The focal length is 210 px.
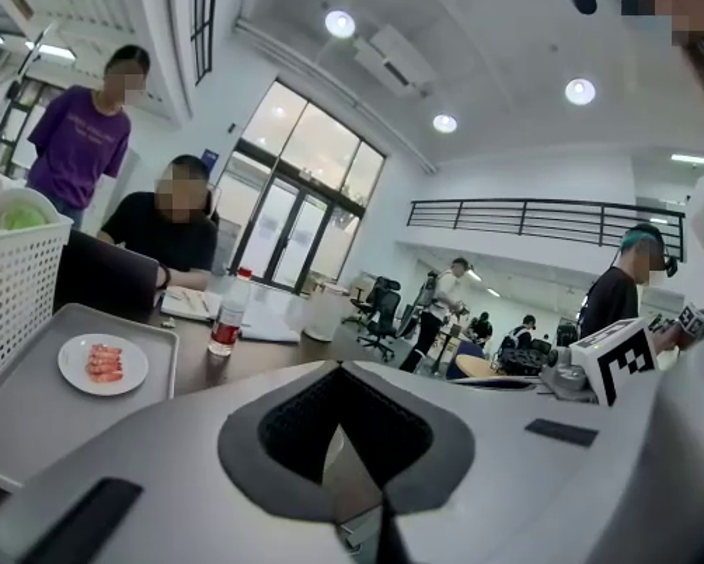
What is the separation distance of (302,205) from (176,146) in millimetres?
2738

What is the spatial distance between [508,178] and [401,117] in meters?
2.883

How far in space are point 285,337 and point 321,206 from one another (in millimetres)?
4415

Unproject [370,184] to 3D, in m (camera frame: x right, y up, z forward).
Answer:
(0.515, 2.507, 5.104)

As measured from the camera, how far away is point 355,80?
342.8 cm

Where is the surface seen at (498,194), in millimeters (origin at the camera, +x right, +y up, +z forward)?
(3191, 1799, 3858)

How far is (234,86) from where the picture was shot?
259.0 cm

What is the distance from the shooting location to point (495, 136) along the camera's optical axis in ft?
12.104

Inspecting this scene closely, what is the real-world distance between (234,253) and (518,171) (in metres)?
6.176

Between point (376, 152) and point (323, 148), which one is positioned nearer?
point (323, 148)

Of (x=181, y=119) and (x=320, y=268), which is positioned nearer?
(x=181, y=119)

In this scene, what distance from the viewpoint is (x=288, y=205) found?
4.226 metres

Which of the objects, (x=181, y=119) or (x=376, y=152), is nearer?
(x=181, y=119)

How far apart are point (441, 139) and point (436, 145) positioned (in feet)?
0.831

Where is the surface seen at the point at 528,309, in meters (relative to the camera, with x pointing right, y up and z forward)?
(4.088, -0.728, 4.227)

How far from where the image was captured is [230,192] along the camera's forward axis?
3.449 meters

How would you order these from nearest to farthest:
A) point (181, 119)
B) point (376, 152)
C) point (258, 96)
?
point (181, 119) < point (258, 96) < point (376, 152)

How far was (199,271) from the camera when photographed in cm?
78.7

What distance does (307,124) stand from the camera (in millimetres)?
3866

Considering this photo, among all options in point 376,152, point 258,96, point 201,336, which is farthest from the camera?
point 376,152

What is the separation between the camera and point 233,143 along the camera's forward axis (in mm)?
3002

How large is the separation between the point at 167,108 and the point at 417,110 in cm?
513.4

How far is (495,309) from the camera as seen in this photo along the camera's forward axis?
15.773 feet
